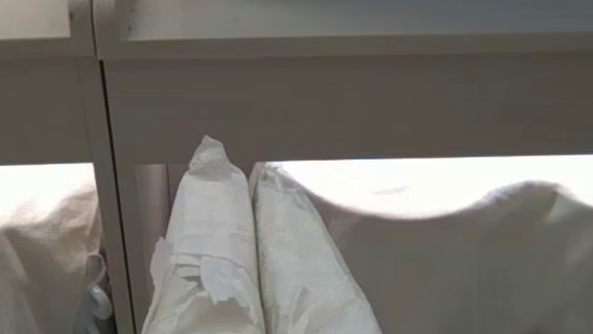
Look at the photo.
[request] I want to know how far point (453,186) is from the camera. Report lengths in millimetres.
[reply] About 755 mm.
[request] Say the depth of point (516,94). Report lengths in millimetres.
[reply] It's 517 mm away.
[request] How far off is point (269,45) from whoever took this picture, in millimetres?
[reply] 467 mm from the camera.
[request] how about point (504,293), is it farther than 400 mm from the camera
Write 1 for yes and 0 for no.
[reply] 1
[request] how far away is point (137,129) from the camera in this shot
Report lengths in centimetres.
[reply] Somewhere near 50.3 cm.
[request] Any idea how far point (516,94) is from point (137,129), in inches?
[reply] 10.5 in or so.
